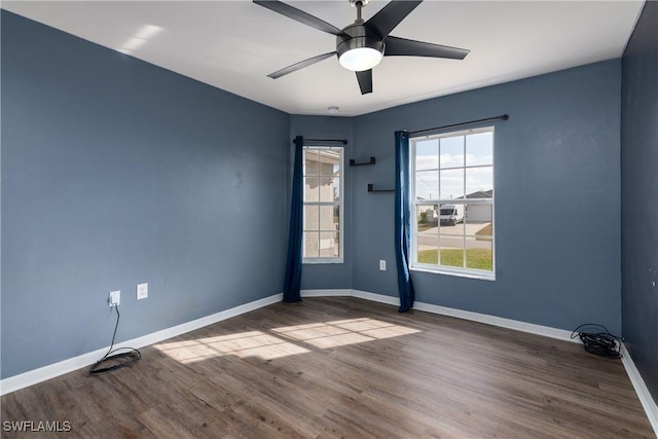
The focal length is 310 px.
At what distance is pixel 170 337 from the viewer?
9.53ft

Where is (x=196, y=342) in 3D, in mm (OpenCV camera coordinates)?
(-1206, 1126, 2805)

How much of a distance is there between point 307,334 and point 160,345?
132 centimetres

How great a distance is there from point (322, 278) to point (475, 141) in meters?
2.56

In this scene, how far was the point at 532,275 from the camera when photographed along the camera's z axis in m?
3.02

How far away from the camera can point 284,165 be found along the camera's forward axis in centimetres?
417

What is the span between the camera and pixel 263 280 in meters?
3.90

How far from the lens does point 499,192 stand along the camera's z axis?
3207 mm

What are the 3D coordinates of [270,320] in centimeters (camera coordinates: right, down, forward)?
(-64, 110, 337)

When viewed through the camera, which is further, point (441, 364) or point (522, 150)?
point (522, 150)

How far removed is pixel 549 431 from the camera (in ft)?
5.53

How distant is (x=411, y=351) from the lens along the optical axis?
8.66 feet

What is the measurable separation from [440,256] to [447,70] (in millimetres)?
2030

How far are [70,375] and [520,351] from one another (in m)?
3.54

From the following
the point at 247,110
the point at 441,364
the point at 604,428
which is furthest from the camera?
the point at 247,110

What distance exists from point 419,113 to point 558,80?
1348 mm

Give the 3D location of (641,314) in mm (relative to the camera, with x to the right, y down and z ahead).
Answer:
(2066, 626, 2035)

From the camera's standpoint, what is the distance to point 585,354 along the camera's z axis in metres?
2.55

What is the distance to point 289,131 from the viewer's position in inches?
167

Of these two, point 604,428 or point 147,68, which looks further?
point 147,68

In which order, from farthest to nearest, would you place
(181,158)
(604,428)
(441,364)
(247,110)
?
(247,110) > (181,158) > (441,364) > (604,428)

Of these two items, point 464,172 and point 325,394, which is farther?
point 464,172

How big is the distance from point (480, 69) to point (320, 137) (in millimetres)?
2085
